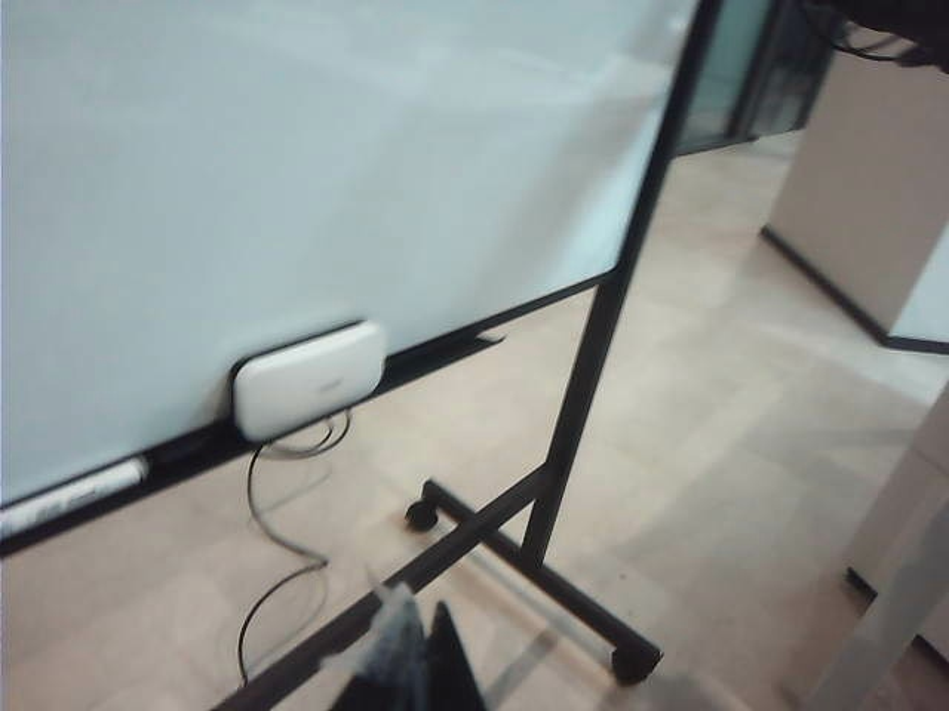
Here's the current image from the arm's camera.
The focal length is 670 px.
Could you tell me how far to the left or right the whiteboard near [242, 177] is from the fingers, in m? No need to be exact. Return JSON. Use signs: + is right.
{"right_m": -0.14}
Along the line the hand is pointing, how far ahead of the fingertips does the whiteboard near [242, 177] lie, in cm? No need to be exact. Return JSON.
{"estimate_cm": 35}
